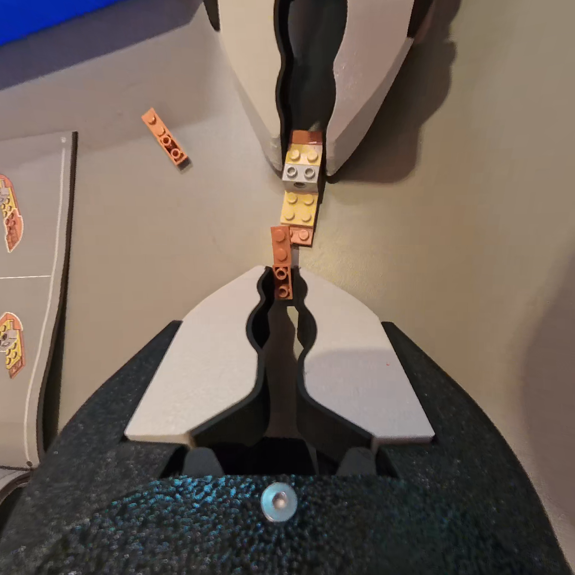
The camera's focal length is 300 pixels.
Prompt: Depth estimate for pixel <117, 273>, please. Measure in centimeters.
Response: 16.3

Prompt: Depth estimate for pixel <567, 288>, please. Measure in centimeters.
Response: 12.7

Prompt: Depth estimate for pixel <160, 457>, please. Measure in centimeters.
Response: 5.7

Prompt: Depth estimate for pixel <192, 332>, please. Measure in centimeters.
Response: 8.8

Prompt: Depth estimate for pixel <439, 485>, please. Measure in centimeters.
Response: 5.4

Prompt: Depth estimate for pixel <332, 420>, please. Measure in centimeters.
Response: 6.5

